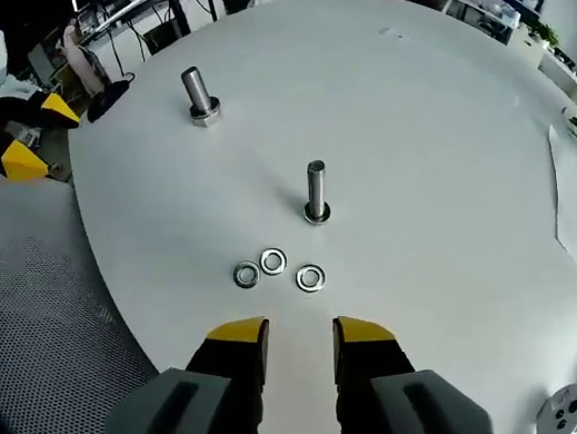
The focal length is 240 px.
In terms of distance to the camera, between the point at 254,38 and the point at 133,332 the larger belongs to the point at 254,38.
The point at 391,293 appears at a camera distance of 14 cm.
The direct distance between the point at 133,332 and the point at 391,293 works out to 20 cm.
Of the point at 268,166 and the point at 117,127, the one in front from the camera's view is the point at 268,166.
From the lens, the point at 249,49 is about 32 cm away.
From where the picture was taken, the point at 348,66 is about 27 cm away.
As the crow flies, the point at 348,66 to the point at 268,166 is 20 cm.
